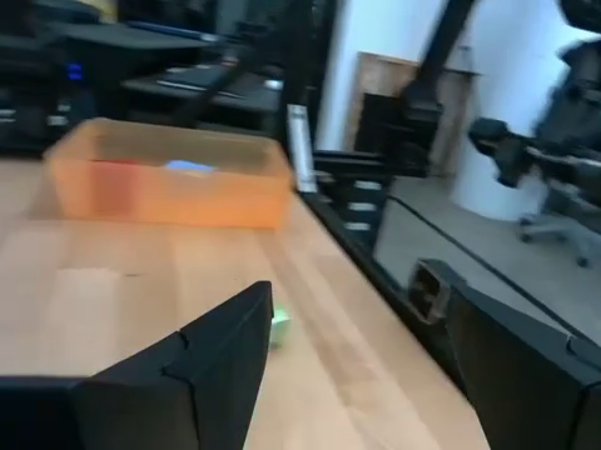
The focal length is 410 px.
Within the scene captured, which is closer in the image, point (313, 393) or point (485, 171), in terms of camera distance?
point (313, 393)

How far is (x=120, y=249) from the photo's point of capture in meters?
0.404

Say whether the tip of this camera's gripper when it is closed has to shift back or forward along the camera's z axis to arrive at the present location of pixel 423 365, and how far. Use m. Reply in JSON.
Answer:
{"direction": "forward", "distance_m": 0.206}

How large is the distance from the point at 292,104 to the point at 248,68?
0.298ft

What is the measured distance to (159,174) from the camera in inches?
17.25

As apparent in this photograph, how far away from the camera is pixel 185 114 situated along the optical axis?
626 mm

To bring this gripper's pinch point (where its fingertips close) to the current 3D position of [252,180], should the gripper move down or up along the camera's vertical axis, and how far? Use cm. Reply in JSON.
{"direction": "up", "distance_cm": 7.0}

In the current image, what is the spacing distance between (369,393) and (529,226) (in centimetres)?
320.3

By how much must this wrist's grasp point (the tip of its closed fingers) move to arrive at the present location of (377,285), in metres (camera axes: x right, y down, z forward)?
(0.065, 0.043, 0.308)

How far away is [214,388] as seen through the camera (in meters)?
0.066

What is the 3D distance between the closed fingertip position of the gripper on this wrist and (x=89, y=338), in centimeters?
25.3

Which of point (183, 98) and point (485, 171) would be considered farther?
point (485, 171)

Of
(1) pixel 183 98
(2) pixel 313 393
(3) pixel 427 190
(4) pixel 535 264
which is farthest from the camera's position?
(3) pixel 427 190

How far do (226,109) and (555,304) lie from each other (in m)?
2.124

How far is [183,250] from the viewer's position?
42.1cm

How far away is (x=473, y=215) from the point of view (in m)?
3.261

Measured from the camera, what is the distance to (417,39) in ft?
11.149

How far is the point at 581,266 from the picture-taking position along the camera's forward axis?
8.691 feet

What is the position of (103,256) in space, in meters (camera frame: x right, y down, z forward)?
(-0.184, 0.030, 0.387)

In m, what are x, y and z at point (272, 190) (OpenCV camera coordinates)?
(-0.032, -0.039, 0.467)

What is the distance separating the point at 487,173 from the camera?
314.3 centimetres

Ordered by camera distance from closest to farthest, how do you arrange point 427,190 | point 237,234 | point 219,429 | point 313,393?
point 219,429, point 313,393, point 237,234, point 427,190

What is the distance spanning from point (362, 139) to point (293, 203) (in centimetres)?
319.5

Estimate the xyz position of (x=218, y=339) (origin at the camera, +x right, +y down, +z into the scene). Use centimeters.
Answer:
(-1.4, 2.0, 7.1)

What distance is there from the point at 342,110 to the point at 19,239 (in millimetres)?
3428

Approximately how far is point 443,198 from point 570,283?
1.347 m

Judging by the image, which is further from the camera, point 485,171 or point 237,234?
point 485,171
